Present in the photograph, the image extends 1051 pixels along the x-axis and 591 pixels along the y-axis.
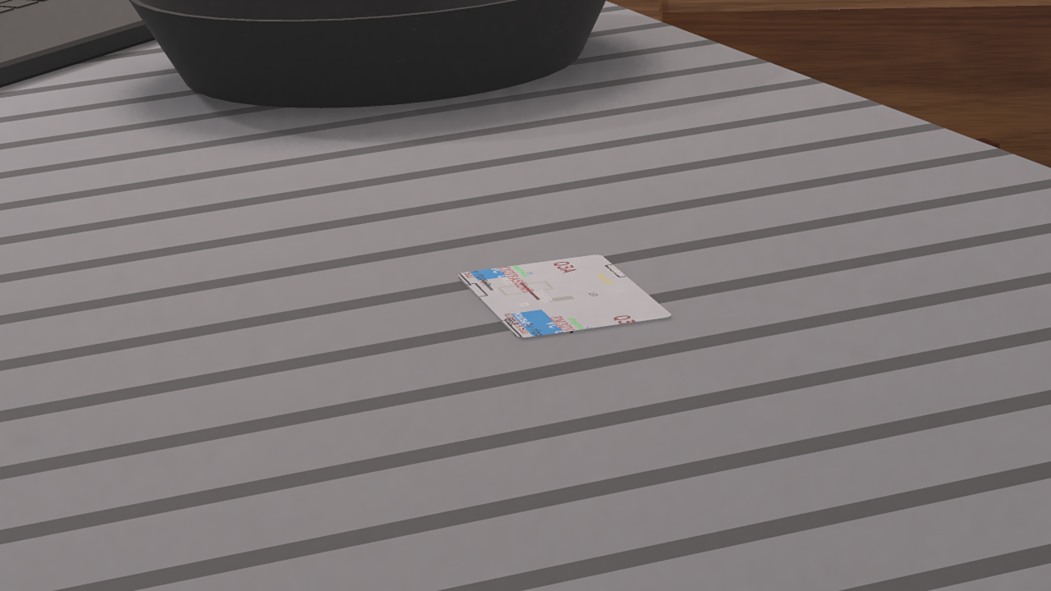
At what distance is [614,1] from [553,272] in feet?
5.095

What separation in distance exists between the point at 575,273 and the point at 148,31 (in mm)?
521

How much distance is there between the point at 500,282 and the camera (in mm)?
1048

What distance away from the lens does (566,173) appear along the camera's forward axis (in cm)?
119.6

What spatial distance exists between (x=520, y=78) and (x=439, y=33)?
0.060 meters

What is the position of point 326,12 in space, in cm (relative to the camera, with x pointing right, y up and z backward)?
(-10.2, 14.5, -151.4)

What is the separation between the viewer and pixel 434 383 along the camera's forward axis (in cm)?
94.4

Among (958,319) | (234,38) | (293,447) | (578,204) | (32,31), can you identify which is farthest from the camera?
(32,31)

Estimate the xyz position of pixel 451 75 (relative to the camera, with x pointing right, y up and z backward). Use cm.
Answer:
(-3.4, 9.9, -133.4)

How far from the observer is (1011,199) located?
3.656ft

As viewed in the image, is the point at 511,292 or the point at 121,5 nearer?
the point at 511,292

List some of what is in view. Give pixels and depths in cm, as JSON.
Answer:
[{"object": "card", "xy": [562, 296], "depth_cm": 102.6}]

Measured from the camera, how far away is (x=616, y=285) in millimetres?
1035

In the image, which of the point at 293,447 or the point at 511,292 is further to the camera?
the point at 511,292

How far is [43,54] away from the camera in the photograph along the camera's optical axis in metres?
1.449

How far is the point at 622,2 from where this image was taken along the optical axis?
8.482 feet

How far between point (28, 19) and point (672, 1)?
113.2 cm

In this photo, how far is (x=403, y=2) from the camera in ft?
4.984
